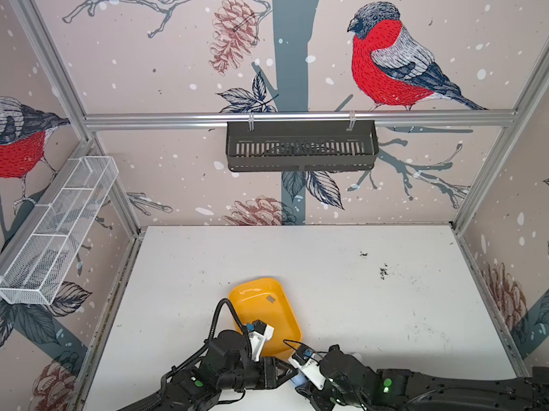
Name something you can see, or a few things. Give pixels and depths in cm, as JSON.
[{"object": "white wire mesh basket", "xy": [36, 267], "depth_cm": 72.6}, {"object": "aluminium top crossbar", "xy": [75, 120], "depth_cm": 92.6}, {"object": "aluminium frame corner post", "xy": [41, 39], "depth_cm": 77.7}, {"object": "black hanging wire basket", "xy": [300, 146], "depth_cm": 105.8}]
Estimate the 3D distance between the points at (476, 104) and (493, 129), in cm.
10.5
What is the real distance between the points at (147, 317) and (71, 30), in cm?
74.6
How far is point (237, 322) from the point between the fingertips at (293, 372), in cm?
17.5
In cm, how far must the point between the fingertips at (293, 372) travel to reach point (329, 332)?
22.4
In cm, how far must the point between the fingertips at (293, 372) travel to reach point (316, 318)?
24.5
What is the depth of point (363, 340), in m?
0.954
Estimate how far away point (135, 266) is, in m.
1.137
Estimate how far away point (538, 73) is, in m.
0.844
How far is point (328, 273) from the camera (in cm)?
110.7
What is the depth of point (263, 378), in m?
0.703
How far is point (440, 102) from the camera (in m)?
0.936
